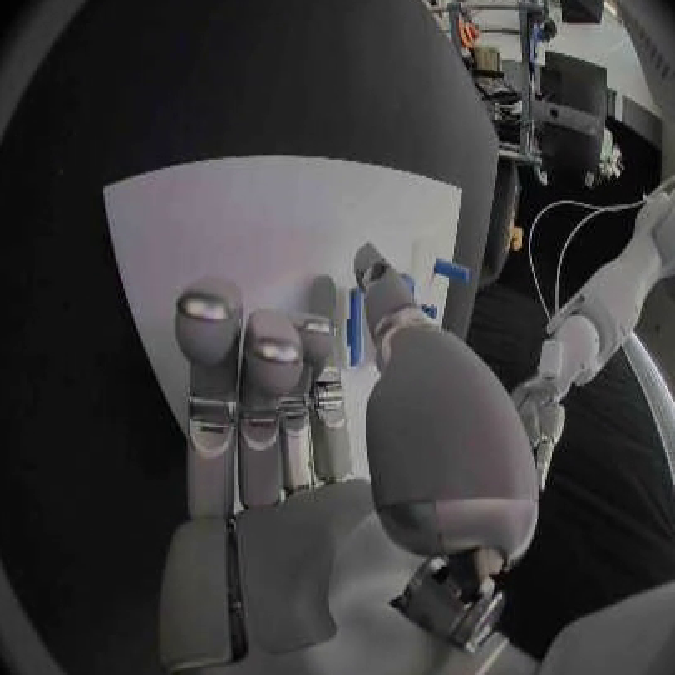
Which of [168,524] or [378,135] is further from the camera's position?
[378,135]

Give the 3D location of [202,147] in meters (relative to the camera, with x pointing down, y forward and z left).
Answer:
(-0.064, 0.071, 0.057)

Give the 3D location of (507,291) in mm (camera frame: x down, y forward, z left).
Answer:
(-468, 2183, -2039)

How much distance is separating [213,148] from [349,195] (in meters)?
0.09

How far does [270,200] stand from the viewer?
0.332 feet

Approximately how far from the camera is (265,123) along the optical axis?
8.6cm

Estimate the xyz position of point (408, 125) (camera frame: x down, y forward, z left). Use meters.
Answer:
(-0.152, 0.159, -0.060)

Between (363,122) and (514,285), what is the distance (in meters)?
3.05

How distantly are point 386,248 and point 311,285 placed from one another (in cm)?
7.9

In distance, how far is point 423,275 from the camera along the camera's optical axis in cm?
24.1

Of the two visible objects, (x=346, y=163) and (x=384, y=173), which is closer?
(x=346, y=163)

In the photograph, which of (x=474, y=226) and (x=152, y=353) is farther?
(x=474, y=226)

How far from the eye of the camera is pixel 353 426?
223mm

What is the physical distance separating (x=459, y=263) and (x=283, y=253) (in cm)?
37.6

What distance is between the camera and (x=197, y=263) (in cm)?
8.5

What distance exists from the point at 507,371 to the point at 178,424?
167.9cm

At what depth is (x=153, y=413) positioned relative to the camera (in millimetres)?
86

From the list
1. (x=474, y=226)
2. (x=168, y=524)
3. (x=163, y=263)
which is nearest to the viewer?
(x=163, y=263)

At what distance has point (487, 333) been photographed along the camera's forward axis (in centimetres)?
154.1

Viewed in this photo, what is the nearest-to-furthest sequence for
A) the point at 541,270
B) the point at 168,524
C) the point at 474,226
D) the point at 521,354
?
the point at 168,524
the point at 474,226
the point at 521,354
the point at 541,270

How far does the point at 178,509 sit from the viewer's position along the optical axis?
4.15 inches

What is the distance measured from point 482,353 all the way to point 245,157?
1.67m

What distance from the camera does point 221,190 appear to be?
0.273 ft
